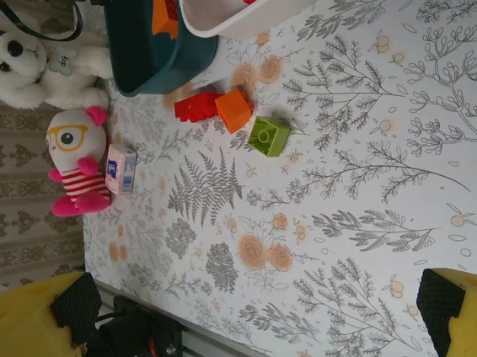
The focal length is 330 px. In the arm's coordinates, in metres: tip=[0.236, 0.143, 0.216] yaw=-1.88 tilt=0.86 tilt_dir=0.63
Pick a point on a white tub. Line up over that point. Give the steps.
White tub: pixel (214, 8)
Where the gripper would land: (444, 209)
Error right in the image ~ -0.216 m
Error up in the image ~ 0.213 m
Image right, in the arm's axes = (cos(yaw), sin(yaw)) = (cos(-1.88), sin(-1.88)) = (-0.304, -0.953)
Image up, in the arm's axes = (-sin(yaw), cos(yaw)) = (0.953, -0.304)
Move = error right * image right + error up * image up = -0.216 * (-0.304, -0.953) + 0.213 * (0.953, -0.304) = (0.269, 0.141) m
New position = tip + move = (0.236, 0.143) + (0.269, 0.141) = (0.505, 0.284) m
Length of the move = sqrt(0.269**2 + 0.141**2) = 0.304 m
Already lined up (within 0.02 m)? 0.304 >= 0.02, so no
